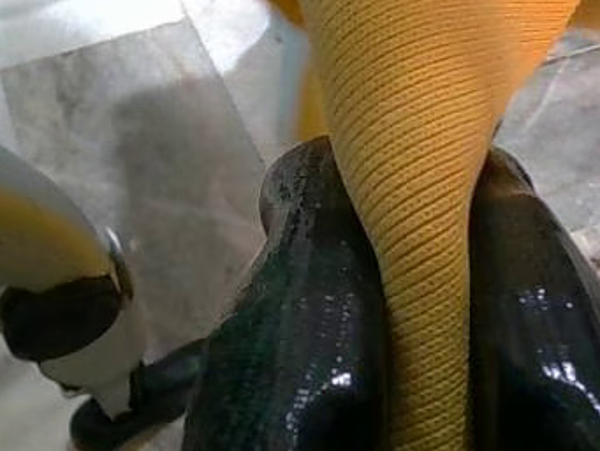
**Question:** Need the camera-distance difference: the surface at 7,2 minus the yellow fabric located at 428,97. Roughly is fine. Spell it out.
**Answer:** Forty-four inches.

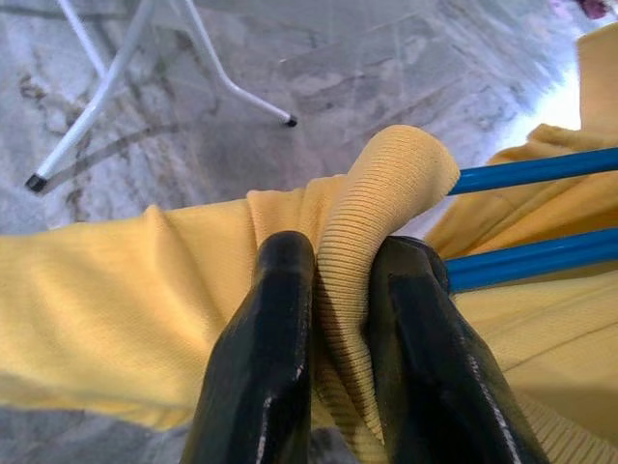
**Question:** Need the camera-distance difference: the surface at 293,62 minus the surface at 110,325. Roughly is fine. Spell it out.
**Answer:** Thirty-eight inches.

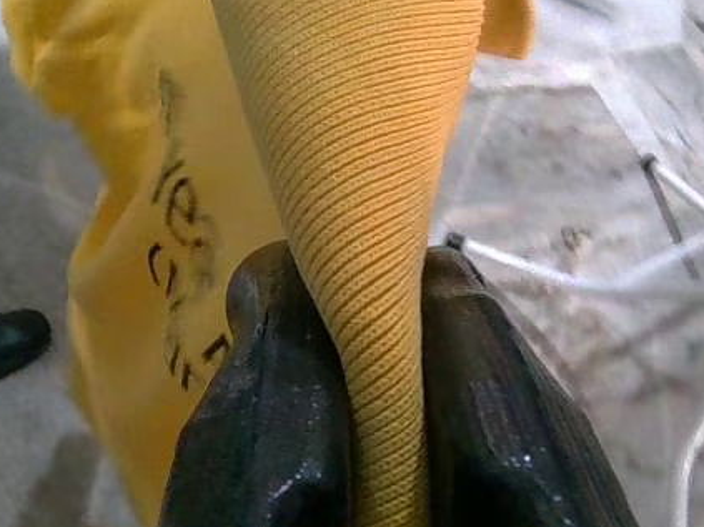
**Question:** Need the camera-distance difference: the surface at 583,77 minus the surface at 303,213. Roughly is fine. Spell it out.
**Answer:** Forty-seven inches.

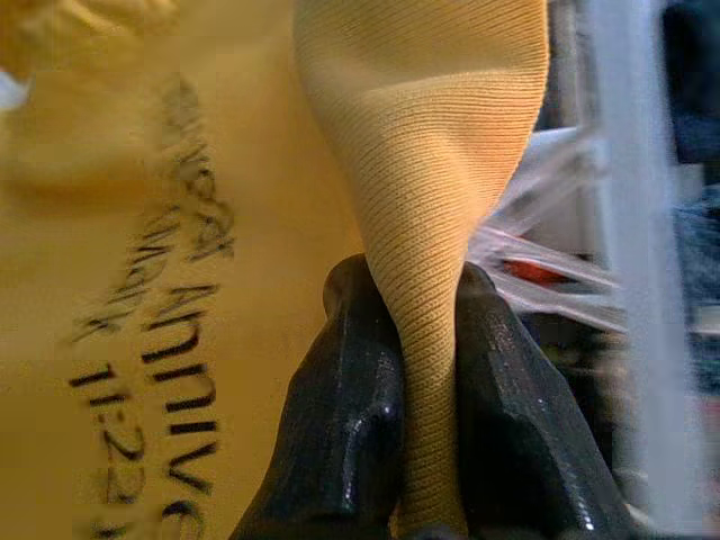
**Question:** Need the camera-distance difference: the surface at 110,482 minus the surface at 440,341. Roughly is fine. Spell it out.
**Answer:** Two inches.

